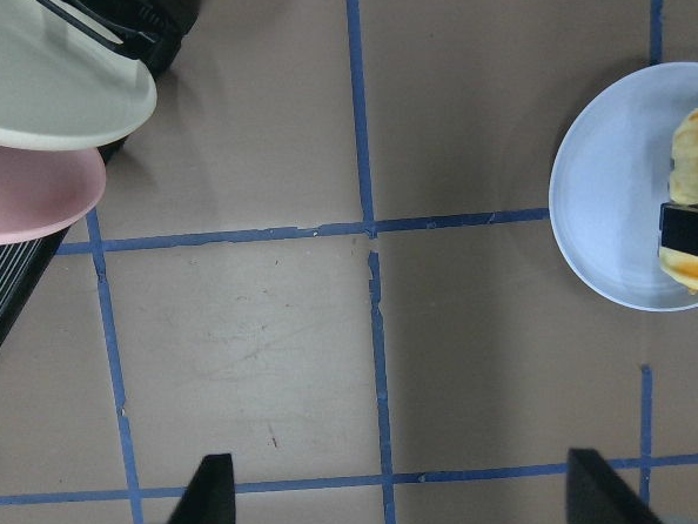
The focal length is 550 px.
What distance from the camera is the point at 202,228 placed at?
0.483 m

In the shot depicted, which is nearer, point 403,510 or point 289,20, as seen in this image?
point 289,20

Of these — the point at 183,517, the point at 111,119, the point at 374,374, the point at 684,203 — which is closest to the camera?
the point at 183,517

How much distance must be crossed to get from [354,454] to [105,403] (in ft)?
0.785

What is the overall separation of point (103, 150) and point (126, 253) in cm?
8.9

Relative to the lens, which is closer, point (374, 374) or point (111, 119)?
point (111, 119)

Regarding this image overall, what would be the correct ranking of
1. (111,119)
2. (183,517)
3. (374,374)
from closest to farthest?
(183,517), (111,119), (374,374)

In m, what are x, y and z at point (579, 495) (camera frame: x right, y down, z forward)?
(0.055, 0.055, 0.128)

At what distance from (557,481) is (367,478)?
0.599 feet

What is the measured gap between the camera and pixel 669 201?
460mm

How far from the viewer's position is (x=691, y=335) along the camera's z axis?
1.606ft

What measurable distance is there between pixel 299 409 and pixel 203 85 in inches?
11.78

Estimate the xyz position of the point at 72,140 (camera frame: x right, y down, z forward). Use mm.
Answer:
(-164, -72, 329)

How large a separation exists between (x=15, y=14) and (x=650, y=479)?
2.215 feet

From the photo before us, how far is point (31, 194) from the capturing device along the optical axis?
376mm

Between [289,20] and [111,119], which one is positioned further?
[289,20]

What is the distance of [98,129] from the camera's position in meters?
0.353

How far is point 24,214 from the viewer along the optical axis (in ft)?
1.171

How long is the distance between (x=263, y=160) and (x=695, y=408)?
1.492 ft

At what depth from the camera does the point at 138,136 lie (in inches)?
18.39

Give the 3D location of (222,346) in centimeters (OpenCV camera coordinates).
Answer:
(-11.5, 7.7, 50.5)

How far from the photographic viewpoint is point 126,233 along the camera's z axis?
486 millimetres

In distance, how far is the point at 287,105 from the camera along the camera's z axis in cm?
45.9
